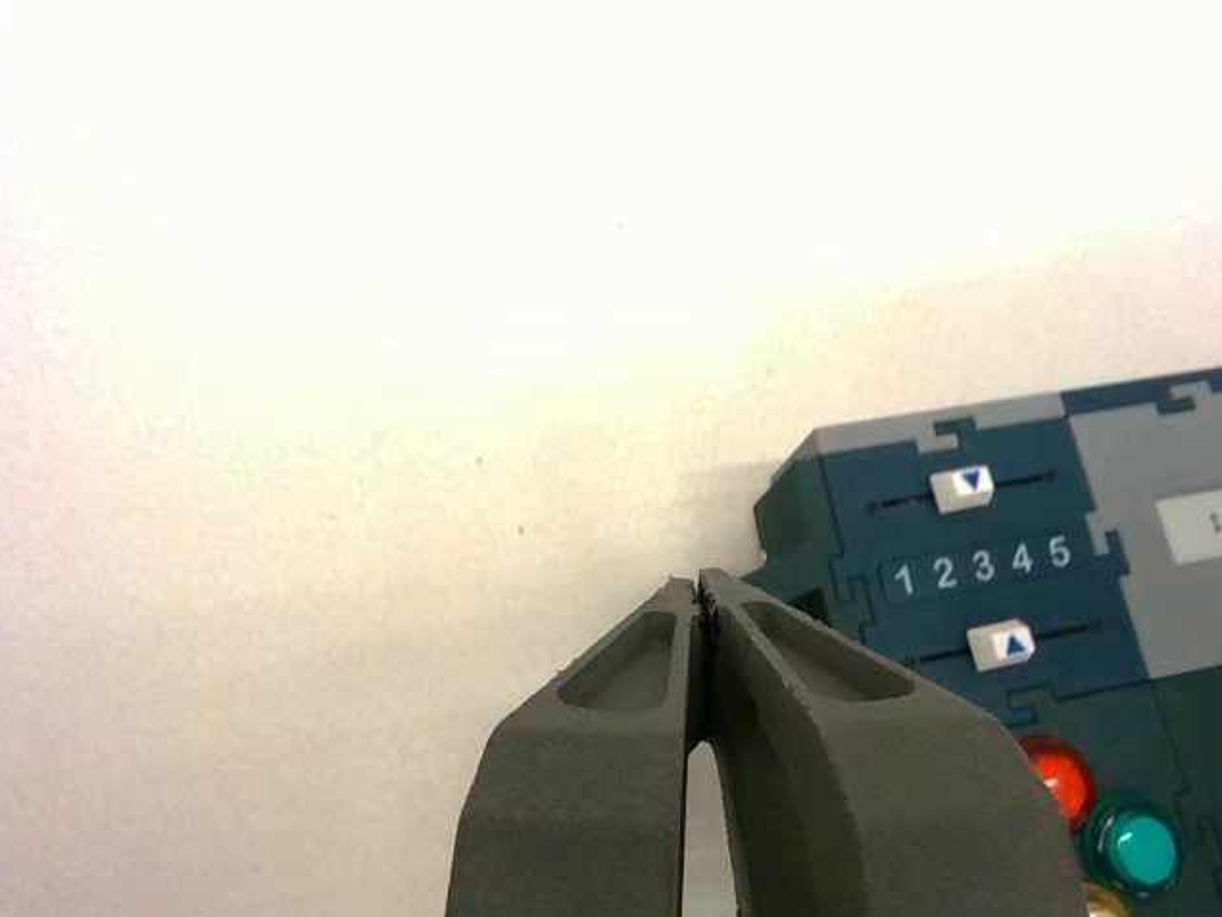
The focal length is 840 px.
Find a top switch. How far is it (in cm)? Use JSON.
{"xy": [963, 489], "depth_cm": 29.0}
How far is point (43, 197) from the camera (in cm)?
40.5
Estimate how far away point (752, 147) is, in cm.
43.9
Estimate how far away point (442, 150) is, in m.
0.426
